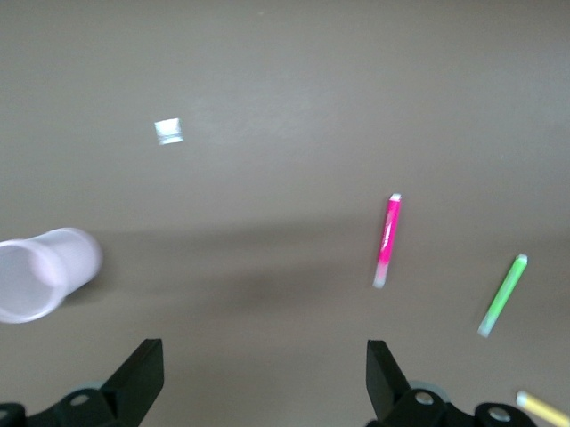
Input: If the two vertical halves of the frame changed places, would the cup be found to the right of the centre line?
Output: Yes
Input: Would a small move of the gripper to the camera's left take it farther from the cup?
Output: No
